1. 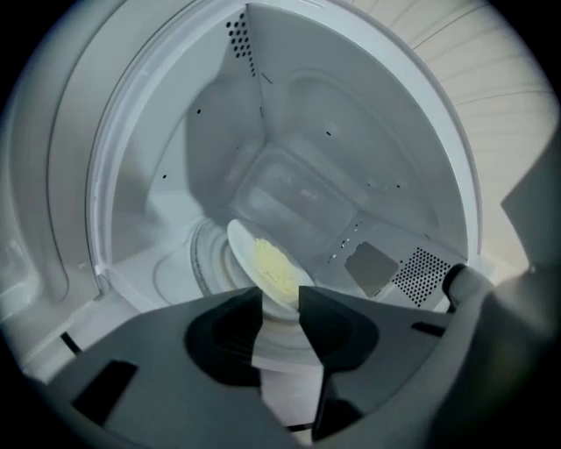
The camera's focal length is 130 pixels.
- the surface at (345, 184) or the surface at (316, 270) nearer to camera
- the surface at (345, 184)
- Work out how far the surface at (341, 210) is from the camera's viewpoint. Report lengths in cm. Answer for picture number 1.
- roughly 30.4 centimeters
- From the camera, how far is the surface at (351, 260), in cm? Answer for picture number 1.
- roughly 25.6 centimeters
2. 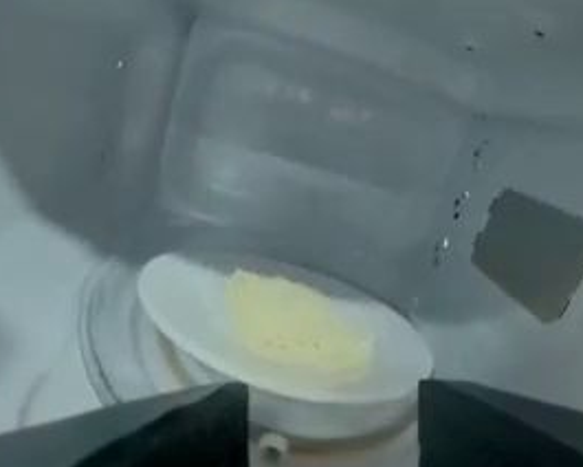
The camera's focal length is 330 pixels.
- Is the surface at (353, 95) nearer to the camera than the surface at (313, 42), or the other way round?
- the surface at (313, 42)
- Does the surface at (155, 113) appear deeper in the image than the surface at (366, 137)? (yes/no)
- no
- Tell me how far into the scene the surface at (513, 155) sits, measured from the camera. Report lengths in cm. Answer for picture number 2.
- roughly 23.8 centimeters
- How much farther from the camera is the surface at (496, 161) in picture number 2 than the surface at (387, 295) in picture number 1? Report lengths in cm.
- 10.6 centimeters
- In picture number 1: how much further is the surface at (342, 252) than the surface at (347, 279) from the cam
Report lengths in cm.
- roughly 5.9 centimeters
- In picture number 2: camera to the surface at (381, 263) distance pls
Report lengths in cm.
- roughly 34.3 centimeters
